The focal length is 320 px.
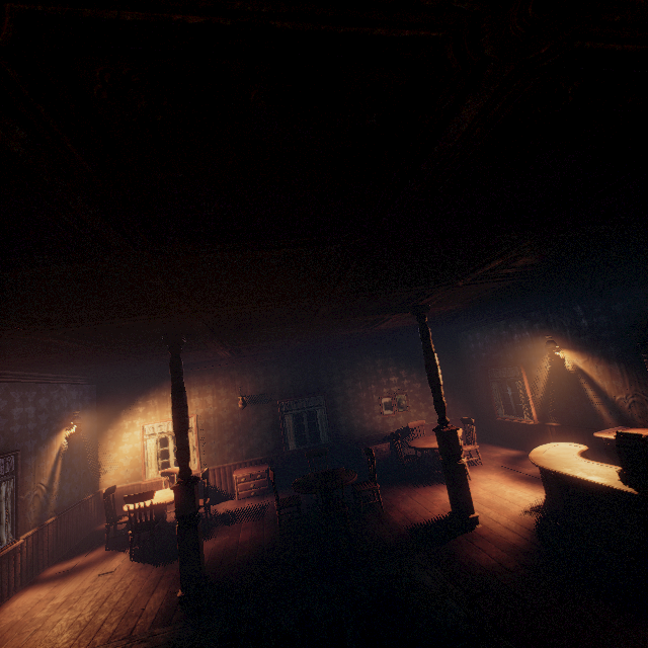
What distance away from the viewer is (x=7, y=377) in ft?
20.2

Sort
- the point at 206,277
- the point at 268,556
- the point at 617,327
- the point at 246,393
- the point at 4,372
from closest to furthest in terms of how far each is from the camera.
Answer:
the point at 206,277
the point at 268,556
the point at 4,372
the point at 617,327
the point at 246,393

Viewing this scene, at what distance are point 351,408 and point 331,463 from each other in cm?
179

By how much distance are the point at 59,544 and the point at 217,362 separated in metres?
5.28

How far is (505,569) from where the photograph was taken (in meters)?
4.34

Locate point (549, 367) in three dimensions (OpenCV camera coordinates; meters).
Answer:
(5.69, 1.09, 8.19)

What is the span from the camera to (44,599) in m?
5.42

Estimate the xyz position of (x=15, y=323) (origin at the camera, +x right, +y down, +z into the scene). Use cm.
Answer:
(-330, -1, 347)

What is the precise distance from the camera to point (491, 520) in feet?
18.6

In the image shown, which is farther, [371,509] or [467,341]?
[467,341]

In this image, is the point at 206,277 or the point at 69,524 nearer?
the point at 206,277

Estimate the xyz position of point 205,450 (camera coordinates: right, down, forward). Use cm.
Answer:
(-353, 374, 962)

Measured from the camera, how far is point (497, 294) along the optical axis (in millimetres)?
6281

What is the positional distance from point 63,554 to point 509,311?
40.6 feet

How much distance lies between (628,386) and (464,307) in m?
3.44

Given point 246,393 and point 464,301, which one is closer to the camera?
point 464,301

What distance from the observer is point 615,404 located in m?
6.75

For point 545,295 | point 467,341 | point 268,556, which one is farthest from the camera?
point 467,341

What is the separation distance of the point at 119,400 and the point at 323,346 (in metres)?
6.27

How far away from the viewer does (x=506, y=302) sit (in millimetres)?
7508

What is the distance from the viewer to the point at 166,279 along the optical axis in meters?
2.93

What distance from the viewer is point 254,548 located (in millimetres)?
6043

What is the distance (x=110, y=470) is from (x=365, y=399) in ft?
25.3
